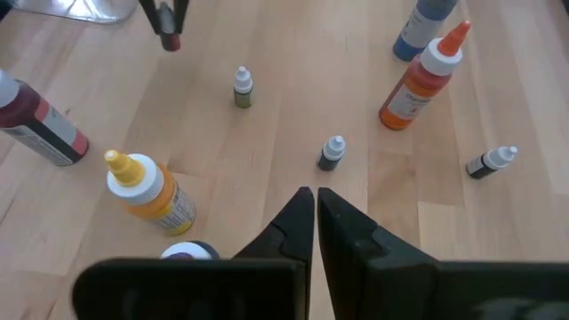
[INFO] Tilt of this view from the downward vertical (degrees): 26 degrees
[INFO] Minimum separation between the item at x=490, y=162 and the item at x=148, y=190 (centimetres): 26 cm
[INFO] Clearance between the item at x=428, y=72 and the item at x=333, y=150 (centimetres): 7 cm
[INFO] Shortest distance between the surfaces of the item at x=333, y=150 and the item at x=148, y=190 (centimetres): 12 cm
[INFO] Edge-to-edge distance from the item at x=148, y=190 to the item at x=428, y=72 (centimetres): 20 cm
